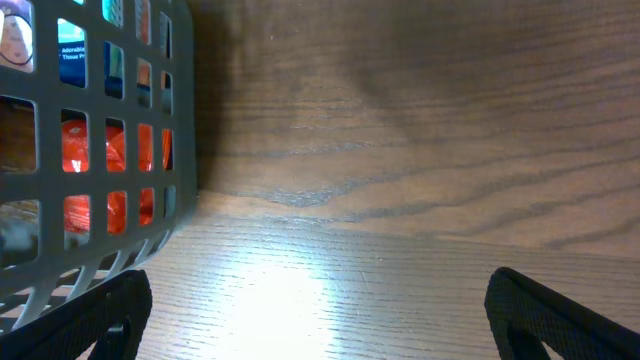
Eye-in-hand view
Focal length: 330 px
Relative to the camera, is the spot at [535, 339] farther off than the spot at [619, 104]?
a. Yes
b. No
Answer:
b
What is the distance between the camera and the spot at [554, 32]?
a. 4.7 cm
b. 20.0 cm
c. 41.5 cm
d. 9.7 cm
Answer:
b
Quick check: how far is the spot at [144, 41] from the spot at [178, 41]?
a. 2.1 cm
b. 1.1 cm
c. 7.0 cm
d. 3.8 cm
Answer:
d
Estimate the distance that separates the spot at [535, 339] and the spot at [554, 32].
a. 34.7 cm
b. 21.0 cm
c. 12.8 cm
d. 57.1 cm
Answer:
b
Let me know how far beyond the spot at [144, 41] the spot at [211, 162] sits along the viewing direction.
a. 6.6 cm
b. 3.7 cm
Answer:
a
